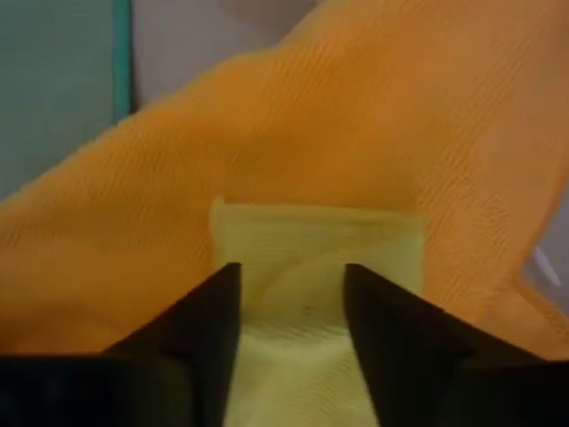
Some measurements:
Which is closer: the surface at x=446, y=337, the surface at x=186, y=121? Reply in plain English.
=> Should be the surface at x=446, y=337.
Estimate how far from the lens the surface at x=166, y=234 is. Reply in plain English.
=> It's 0.135 m away.
The surface at x=217, y=38 — depth? Reply in plain English.
=> 0.134 m from the camera.
